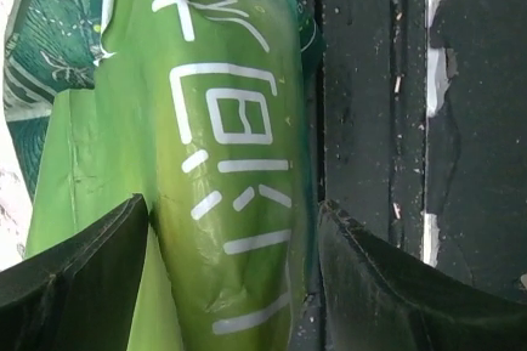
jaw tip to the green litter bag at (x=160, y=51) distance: 0.053 metres
